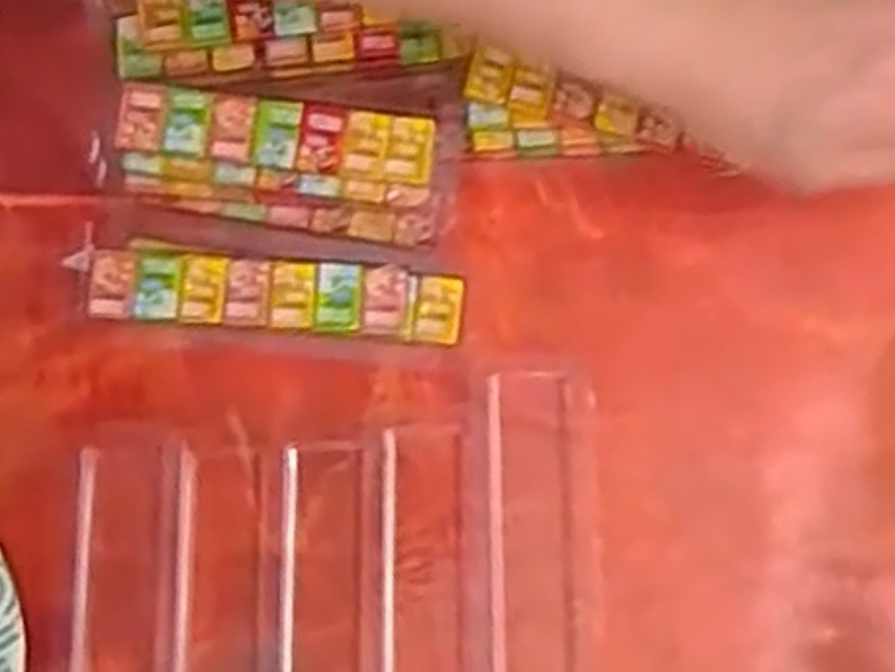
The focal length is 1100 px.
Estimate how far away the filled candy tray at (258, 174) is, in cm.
43.3
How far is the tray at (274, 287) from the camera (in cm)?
42.7
